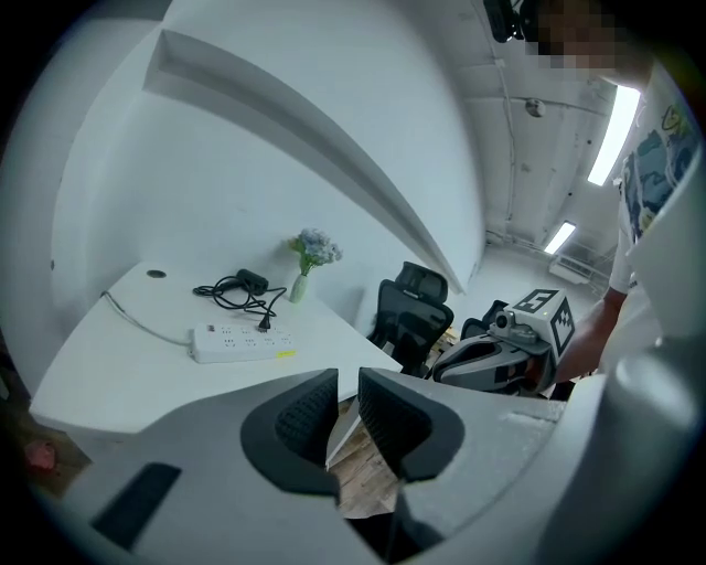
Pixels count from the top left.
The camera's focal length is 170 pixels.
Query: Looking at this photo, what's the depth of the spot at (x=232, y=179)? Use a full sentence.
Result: The camera sees the spot at (x=232, y=179) at a depth of 49.5 cm.
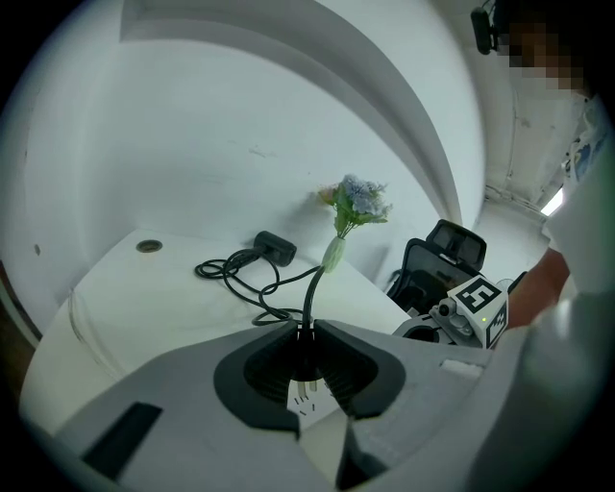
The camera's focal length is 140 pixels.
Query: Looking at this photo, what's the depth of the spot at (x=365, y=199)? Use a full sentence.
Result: The camera sees the spot at (x=365, y=199) at a depth of 34.7 cm.
